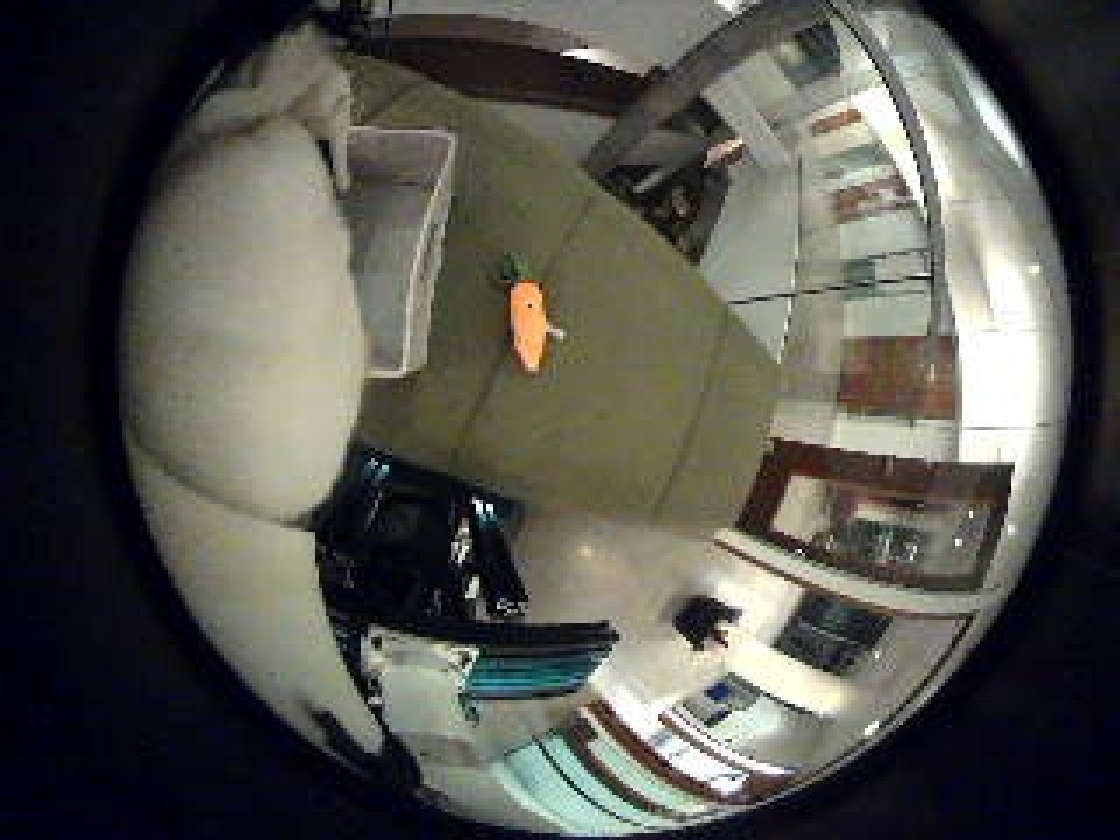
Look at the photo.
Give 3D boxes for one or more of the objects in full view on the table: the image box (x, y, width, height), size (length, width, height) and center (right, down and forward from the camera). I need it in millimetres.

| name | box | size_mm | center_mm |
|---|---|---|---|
| orange carrot toy | [500, 256, 64, 118] | [218, 96, 60] | [-66, -196, 453] |

